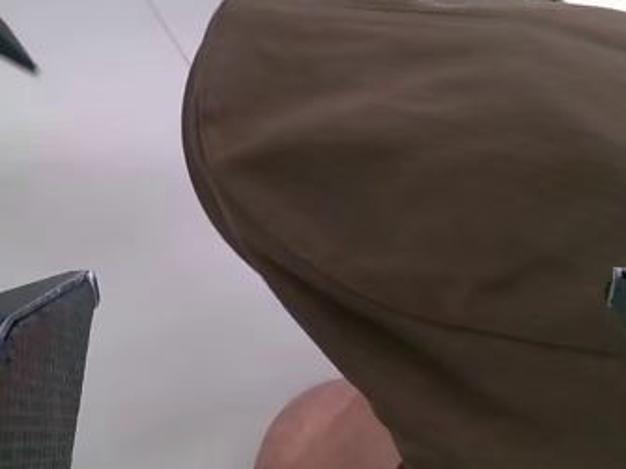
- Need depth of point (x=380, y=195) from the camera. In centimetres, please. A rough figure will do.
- 19 cm
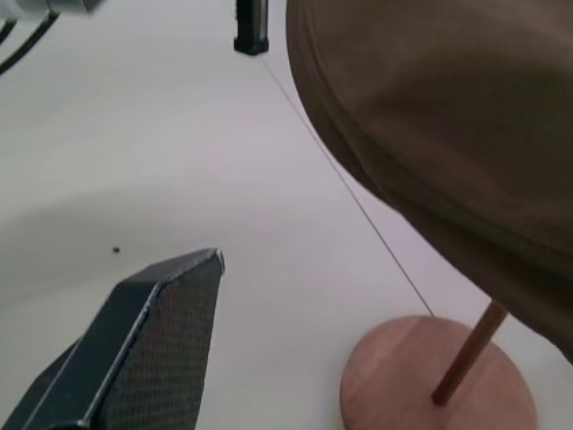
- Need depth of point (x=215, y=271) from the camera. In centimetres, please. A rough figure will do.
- 10 cm
